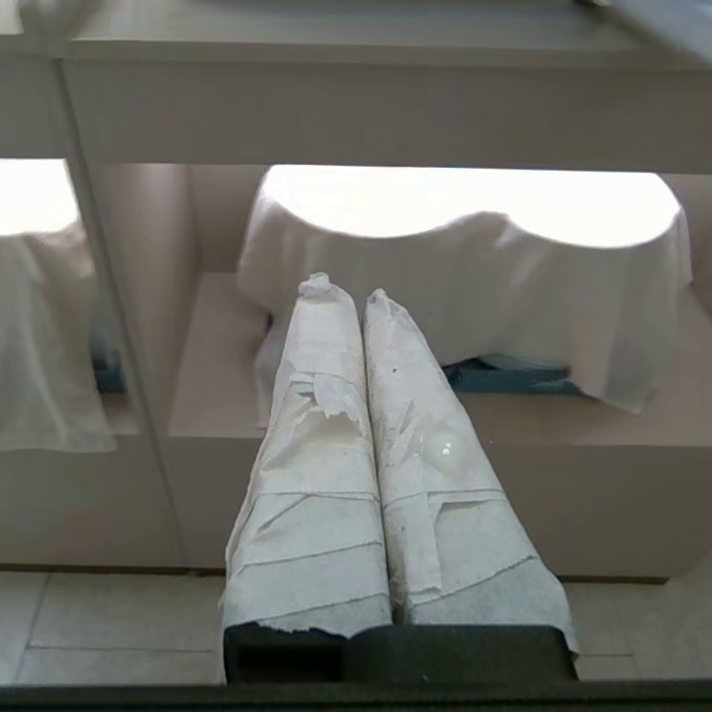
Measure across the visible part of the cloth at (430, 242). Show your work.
Actual size ≈ 52.6 cm
Edge pixels: (256, 201), (677, 301)
Size in pixels = √((677 − 256)² + (301 − 201)²) = 433 px
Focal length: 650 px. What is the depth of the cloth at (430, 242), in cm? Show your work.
Depth = focal length × actual size ÷ size in pixels = 650 × 52.6 ÷ 433 = 79.0 cm
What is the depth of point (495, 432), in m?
0.84
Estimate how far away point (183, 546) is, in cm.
103.2
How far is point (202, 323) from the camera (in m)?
0.97
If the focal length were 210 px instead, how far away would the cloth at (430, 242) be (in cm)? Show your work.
Depth = focal length × actual size ÷ size in pixels = 210 × 52.6 ÷ 433 = 25.5 cm
